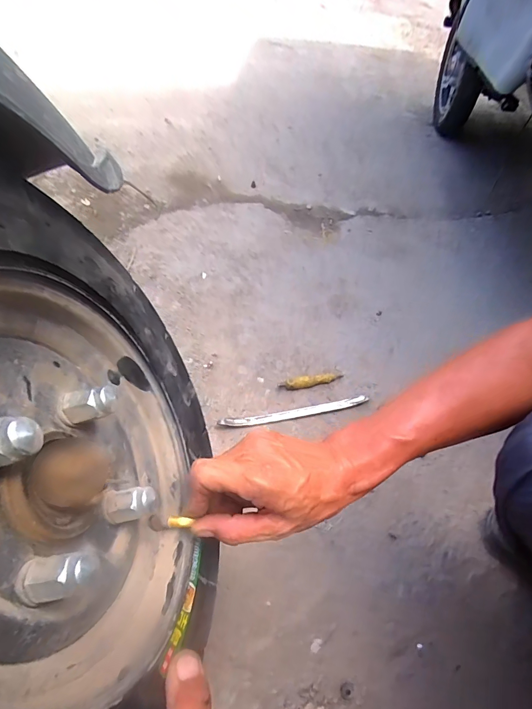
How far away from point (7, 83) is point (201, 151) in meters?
1.326

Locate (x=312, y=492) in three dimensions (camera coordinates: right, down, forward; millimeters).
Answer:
(36, 107, 264)

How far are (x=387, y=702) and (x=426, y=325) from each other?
27.50 inches

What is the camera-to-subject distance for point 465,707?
383mm

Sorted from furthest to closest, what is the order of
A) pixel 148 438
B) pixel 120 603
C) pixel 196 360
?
pixel 196 360 > pixel 148 438 > pixel 120 603

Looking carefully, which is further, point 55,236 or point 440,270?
point 440,270

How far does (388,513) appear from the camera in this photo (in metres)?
0.539

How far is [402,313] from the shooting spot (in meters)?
0.860

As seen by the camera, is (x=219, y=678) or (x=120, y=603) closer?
(x=120, y=603)

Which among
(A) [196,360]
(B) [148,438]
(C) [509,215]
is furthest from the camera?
(C) [509,215]

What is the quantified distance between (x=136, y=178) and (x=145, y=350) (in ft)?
3.760

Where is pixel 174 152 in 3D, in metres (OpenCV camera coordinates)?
(-0.297, -0.649, 1.391)

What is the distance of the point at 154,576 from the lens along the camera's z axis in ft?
0.793

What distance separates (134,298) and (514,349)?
1.029 ft

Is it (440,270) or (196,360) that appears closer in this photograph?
(196,360)

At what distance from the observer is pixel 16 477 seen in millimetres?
177

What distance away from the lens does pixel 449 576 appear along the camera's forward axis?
0.473 meters

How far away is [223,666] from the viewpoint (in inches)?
16.22

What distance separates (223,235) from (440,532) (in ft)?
2.904

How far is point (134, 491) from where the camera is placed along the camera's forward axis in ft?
0.774

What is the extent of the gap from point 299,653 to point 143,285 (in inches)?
32.53

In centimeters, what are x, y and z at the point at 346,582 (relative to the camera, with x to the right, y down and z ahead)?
(11.8, 33.1, 47.8)

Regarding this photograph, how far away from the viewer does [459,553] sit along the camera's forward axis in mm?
495
